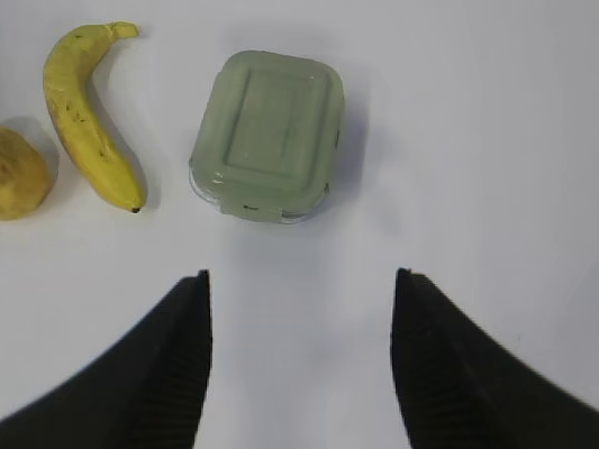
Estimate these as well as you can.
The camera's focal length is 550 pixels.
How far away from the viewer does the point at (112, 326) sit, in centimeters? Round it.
40 centimeters
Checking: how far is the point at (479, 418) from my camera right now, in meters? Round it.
0.07 meters
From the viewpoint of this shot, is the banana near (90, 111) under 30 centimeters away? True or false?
false
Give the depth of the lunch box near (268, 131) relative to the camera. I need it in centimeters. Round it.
41 centimeters
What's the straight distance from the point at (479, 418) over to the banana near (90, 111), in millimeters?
432 millimeters
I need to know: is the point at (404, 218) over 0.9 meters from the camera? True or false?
false
